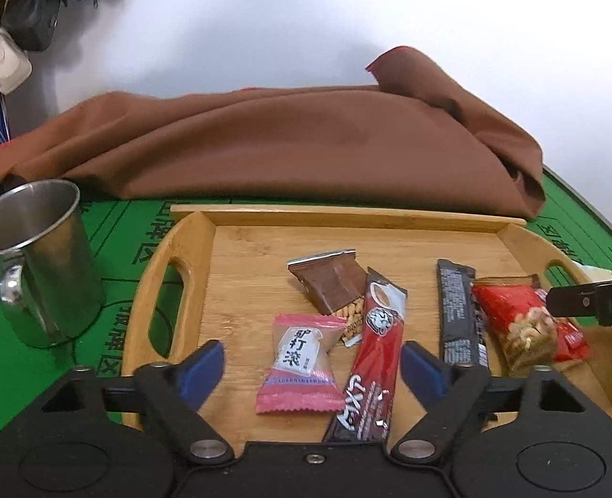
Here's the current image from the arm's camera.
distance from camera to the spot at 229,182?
About 36.4 centimetres.

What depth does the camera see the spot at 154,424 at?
About 7.2 centimetres.

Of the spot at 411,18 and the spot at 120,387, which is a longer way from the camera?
The spot at 411,18.

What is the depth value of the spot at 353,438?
About 15.7 centimetres.

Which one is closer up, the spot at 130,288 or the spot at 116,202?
The spot at 130,288.

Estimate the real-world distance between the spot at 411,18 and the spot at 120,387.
About 91.7 centimetres.

